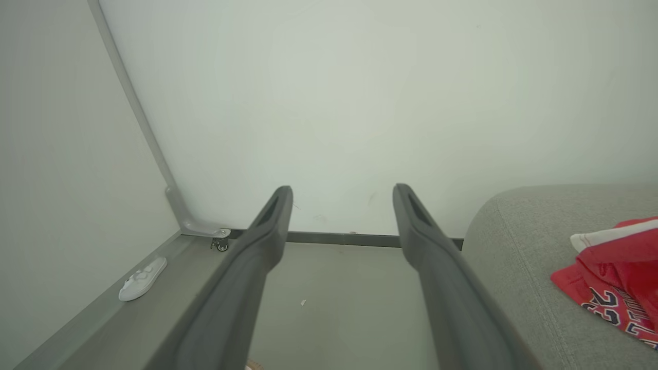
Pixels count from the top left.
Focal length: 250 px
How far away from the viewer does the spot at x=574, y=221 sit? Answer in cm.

I'd say 32 cm.

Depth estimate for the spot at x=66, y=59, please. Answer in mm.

That's 614 mm.

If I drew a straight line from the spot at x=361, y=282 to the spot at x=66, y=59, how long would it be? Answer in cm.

They're about 98 cm apart.

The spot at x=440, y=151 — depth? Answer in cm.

The camera is 64 cm from the spot at x=440, y=151.

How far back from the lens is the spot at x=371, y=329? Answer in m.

The camera is 0.60 m from the spot at x=371, y=329.

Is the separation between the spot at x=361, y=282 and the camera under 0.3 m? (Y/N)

N.

